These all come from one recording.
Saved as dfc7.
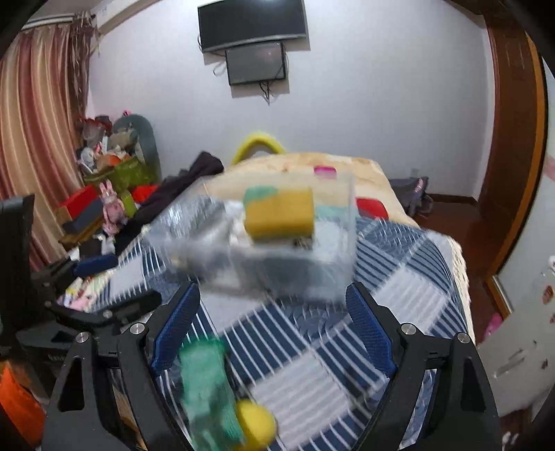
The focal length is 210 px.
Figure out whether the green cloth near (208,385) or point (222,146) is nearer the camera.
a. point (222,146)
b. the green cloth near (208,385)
b
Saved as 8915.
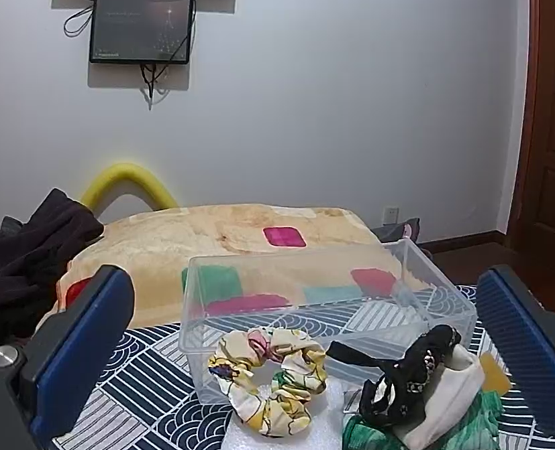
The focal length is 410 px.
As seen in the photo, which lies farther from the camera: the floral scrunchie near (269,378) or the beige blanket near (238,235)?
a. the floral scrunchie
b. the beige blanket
b
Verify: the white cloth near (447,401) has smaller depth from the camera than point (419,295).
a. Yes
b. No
a
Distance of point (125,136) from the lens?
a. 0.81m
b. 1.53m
b
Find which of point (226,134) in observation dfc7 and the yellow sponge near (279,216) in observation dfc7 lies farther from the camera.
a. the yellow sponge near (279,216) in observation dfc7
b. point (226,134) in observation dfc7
b
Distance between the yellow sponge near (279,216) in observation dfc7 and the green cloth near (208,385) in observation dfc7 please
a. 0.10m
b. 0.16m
b
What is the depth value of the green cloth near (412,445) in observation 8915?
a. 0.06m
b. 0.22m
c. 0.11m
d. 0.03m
b
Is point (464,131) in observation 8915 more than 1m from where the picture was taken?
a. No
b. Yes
b
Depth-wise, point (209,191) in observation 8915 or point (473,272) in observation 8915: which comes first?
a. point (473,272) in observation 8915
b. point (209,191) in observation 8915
b
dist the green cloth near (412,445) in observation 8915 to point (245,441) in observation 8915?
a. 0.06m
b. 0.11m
b
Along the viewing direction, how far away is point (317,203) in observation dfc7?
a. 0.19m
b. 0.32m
b
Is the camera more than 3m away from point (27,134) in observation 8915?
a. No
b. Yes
a
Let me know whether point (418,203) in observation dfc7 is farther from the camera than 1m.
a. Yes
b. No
a
